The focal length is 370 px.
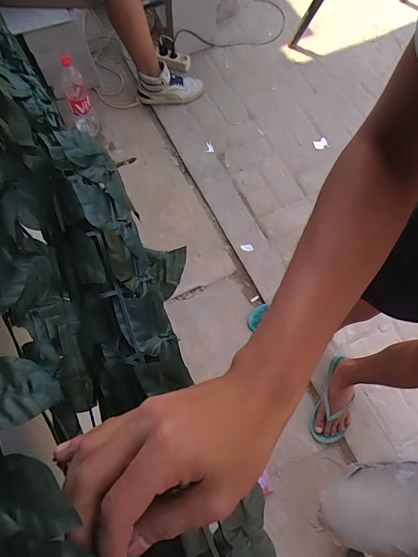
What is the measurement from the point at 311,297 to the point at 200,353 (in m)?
0.948

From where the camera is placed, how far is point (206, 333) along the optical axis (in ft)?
3.940

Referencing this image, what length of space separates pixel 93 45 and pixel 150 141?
1.806 feet

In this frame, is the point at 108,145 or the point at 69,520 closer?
the point at 69,520

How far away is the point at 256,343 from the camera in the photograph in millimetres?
268

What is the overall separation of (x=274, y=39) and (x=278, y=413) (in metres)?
1.960

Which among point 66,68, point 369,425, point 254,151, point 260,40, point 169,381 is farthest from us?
point 260,40

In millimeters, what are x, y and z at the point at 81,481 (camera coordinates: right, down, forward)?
(-71, 113, 204)

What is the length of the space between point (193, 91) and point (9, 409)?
1.531 metres

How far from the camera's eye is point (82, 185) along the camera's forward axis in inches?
12.96

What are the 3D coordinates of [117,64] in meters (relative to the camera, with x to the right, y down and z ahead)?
(-0.398, -0.932, 1.602)

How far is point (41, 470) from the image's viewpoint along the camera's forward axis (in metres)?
0.206

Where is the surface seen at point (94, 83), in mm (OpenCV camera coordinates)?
(-482, -824, 1555)

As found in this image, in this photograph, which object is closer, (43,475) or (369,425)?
(43,475)

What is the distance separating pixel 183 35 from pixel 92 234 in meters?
1.608

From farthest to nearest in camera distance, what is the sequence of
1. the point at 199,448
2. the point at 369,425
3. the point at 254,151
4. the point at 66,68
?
the point at 254,151 → the point at 66,68 → the point at 369,425 → the point at 199,448

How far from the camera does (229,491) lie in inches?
8.00

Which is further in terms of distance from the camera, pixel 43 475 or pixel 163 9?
pixel 163 9

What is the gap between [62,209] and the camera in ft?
1.047

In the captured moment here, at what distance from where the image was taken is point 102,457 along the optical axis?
8.16 inches

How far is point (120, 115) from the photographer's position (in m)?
1.509

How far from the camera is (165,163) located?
1415mm

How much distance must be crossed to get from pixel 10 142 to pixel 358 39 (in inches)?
79.08
